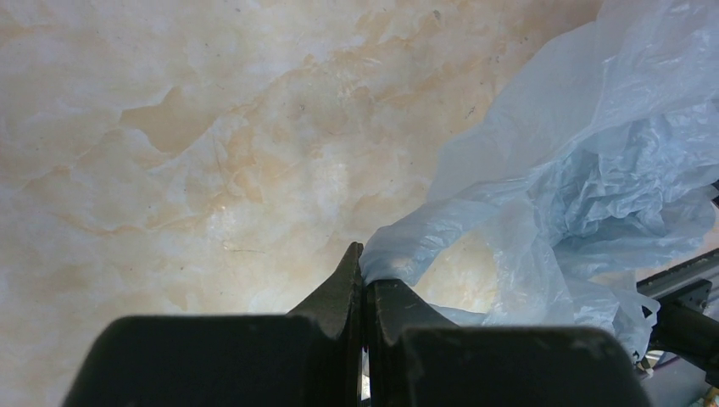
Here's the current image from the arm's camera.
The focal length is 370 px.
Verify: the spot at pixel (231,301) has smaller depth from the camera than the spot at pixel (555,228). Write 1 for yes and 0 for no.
1

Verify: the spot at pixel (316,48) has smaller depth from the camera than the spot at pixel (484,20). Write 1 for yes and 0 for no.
1

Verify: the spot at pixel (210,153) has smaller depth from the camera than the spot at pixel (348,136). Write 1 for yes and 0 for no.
1

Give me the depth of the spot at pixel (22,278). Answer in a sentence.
Its depth is about 17.9cm.

